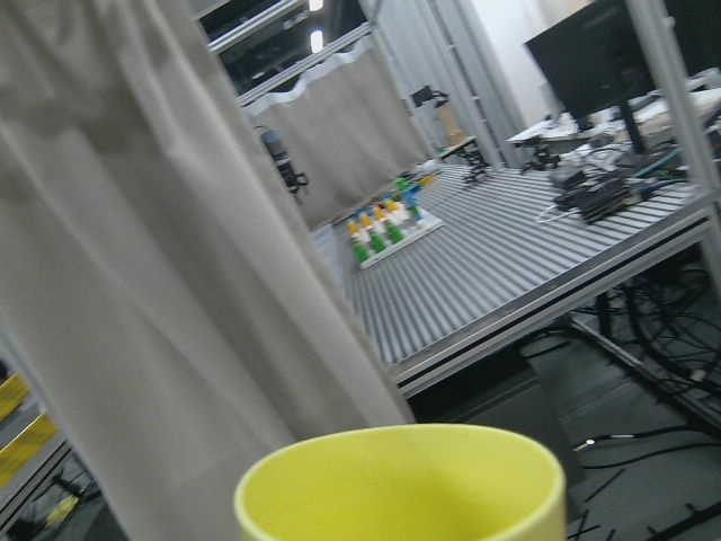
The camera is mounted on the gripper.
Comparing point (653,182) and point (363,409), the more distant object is point (653,182).
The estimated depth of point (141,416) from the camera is 926mm.
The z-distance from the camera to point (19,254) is 859mm.
